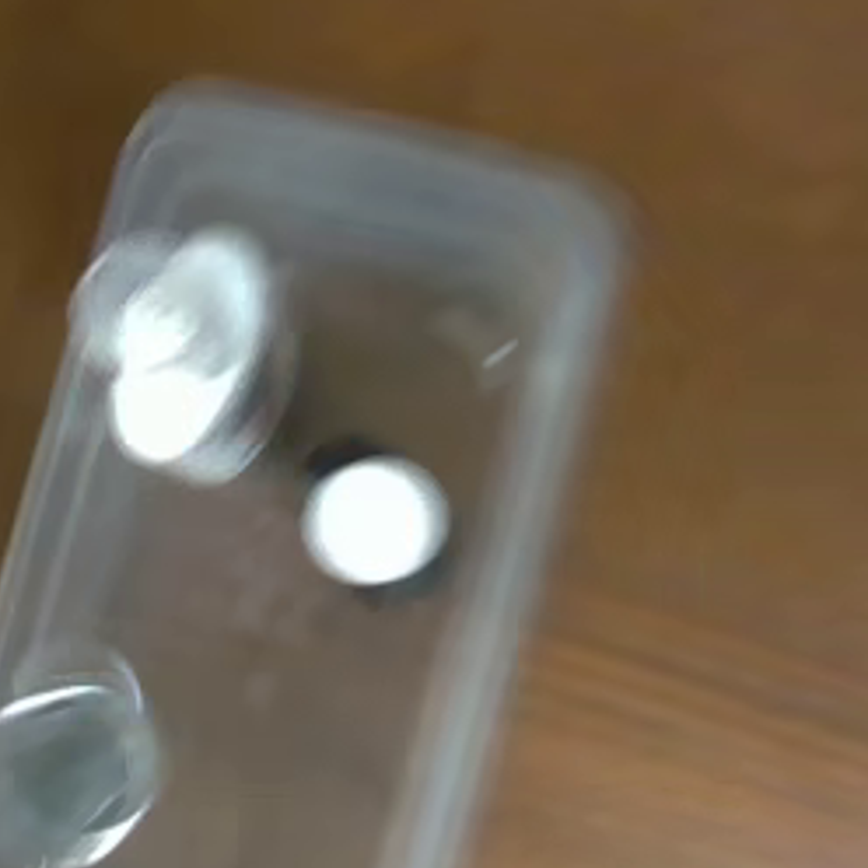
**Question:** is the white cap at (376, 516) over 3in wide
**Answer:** Nope

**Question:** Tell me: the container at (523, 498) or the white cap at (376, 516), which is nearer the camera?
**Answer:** When the container at (523, 498) and the white cap at (376, 516) are compared by distance to the camera, the closer is the white cap.

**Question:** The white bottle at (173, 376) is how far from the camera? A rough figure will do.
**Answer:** The camera is separated from the white bottle at (173, 376) by 11in.

